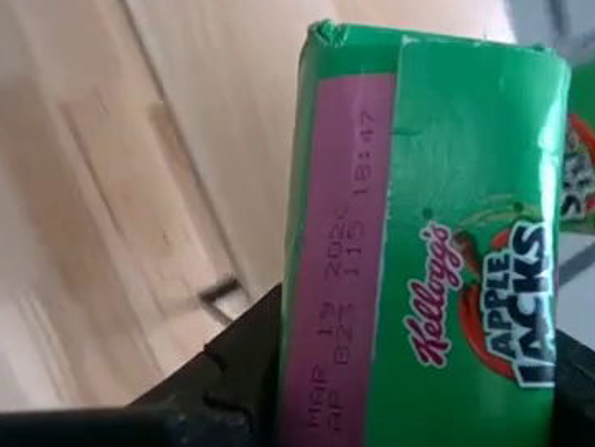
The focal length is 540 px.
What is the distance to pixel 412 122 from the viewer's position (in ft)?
0.226

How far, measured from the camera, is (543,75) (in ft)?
0.224

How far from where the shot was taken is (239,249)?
0.236 meters

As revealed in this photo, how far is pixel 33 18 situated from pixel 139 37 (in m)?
0.156

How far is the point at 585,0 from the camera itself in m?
1.716

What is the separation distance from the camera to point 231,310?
390 mm

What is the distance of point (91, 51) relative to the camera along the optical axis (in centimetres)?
34.3

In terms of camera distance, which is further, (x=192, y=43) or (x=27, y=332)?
(x=27, y=332)

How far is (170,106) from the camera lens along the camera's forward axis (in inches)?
8.73

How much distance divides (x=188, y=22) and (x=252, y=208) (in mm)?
82

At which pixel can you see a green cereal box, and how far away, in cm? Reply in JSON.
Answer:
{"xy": [429, 246], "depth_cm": 6.7}

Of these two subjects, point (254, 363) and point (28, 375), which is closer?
point (254, 363)

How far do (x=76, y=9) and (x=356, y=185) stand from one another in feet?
1.086

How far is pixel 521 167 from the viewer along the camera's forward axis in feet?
0.219

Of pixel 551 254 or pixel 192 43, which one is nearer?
pixel 551 254

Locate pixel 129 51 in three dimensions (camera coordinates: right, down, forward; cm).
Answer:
(-10.9, -11.2, 35.2)

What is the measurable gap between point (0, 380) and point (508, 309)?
34.8cm

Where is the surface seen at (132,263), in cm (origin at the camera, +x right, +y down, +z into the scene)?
(-10.8, 2.6, 36.1)
